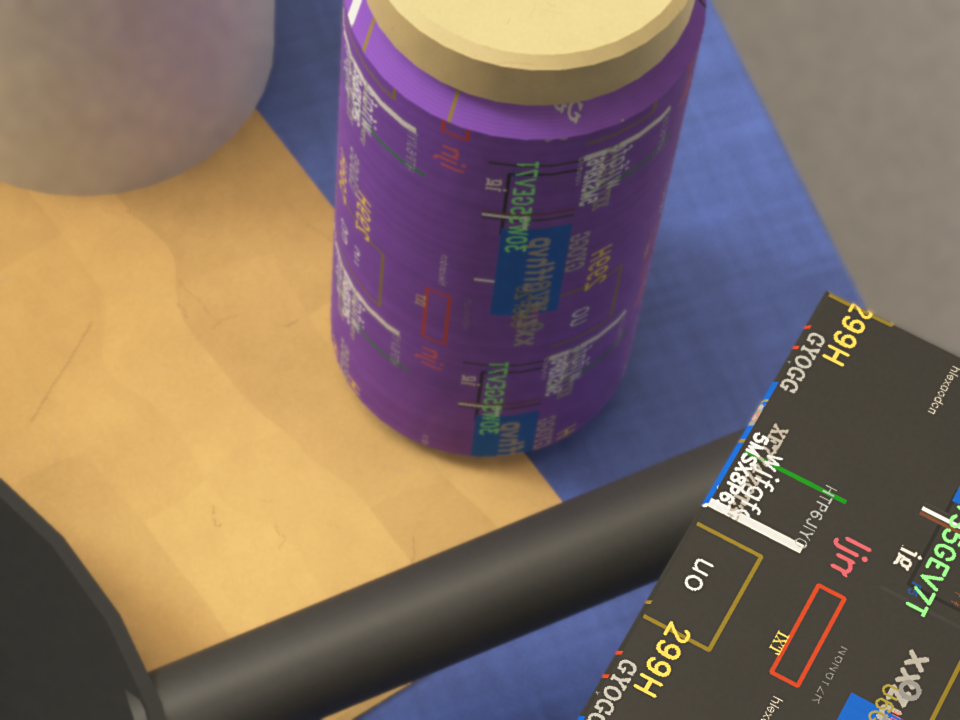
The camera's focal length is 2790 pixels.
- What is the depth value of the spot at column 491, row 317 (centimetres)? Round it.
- In camera coordinates, the spot at column 491, row 317 has a depth of 57cm.
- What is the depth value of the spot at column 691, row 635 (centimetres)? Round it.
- In camera coordinates, the spot at column 691, row 635 has a depth of 38cm.
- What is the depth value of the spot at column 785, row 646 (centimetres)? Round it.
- In camera coordinates, the spot at column 785, row 646 has a depth of 38cm.
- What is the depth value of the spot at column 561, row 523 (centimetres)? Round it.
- In camera coordinates, the spot at column 561, row 523 has a depth of 56cm.
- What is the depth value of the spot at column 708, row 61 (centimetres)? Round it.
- In camera coordinates, the spot at column 708, row 61 has a depth of 69cm.
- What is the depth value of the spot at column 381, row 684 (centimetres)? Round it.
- In camera coordinates, the spot at column 381, row 684 has a depth of 55cm.
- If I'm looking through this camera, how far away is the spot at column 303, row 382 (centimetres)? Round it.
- The range from the camera to the spot at column 303, row 382 is 64cm.
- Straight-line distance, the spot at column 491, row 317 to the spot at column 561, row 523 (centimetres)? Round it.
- In the real scene, the spot at column 491, row 317 and the spot at column 561, row 523 are separated by 5cm, point to point.
